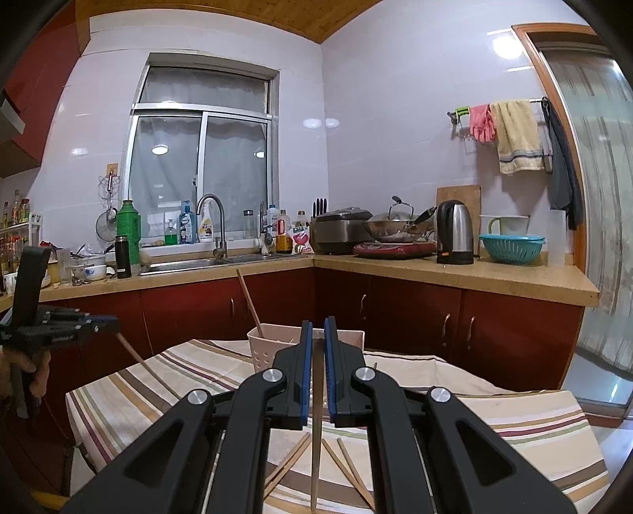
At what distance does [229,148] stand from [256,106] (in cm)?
49.1

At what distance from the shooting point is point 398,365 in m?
0.523

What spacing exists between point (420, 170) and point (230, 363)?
1308 millimetres

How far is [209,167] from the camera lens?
1491mm

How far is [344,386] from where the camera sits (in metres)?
0.077

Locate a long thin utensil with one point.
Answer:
[315, 447]

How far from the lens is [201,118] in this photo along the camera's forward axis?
4.459ft

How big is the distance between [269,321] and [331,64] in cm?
219.2

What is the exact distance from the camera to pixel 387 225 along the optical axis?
3.324 feet

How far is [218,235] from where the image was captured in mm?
1452

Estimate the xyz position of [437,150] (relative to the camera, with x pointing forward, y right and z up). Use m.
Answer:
(1.098, 0.656, 0.639)

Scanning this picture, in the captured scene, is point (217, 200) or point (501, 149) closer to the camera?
point (501, 149)

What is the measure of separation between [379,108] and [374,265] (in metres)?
1.199

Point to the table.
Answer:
[534, 419]

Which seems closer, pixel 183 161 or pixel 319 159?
pixel 183 161

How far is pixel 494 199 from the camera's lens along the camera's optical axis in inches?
35.11

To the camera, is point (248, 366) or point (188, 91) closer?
point (248, 366)

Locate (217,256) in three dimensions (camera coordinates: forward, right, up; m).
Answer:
(1.279, -0.559, 0.063)

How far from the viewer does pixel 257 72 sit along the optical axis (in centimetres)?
148.8
